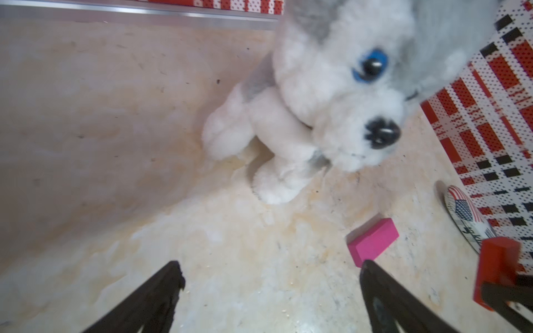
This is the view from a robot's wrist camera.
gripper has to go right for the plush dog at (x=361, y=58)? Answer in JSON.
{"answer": true}
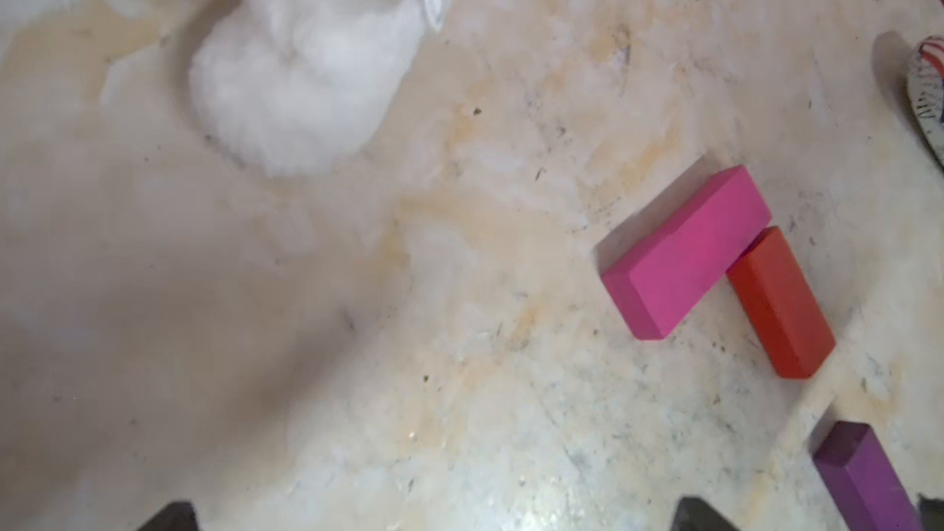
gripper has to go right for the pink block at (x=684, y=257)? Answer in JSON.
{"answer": true}
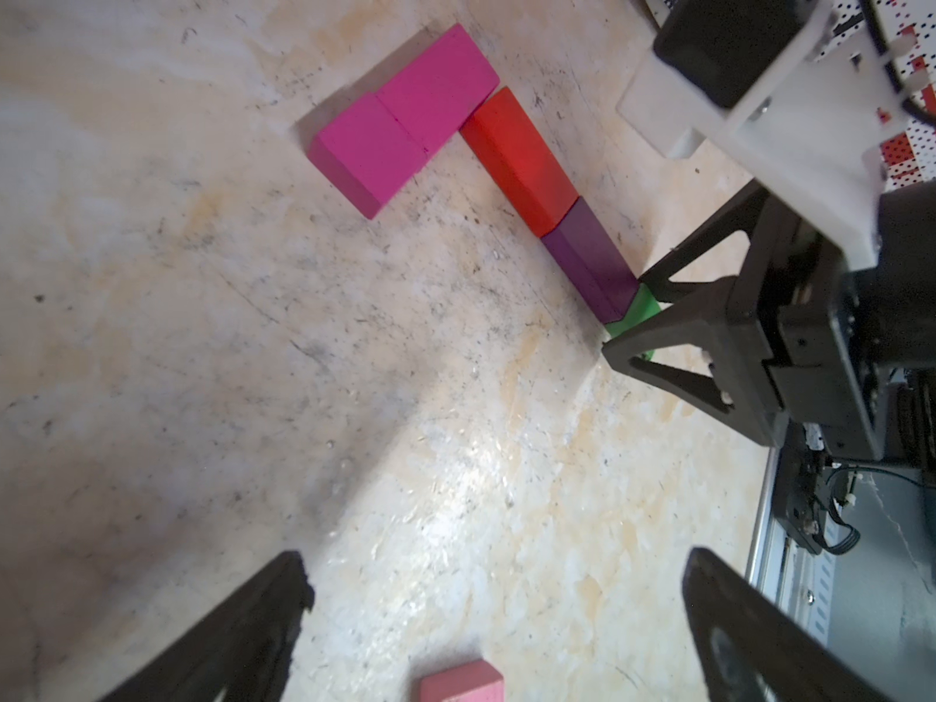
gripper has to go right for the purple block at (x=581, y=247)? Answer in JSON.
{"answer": true}
